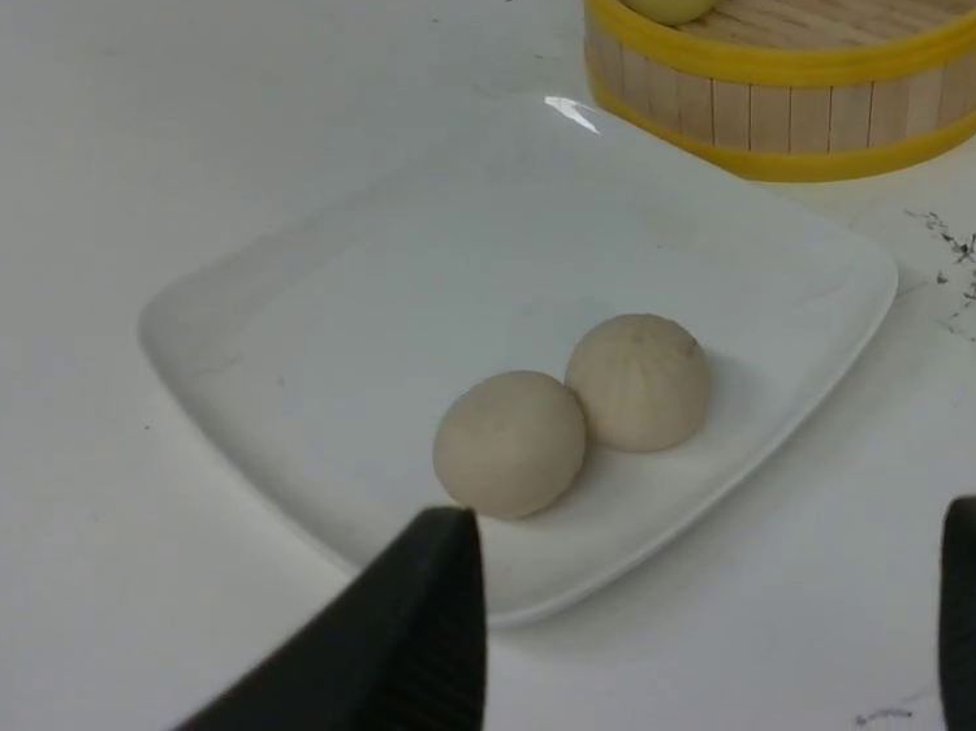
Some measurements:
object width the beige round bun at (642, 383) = 0.048 m
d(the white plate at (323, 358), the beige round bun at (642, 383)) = 0.146 m
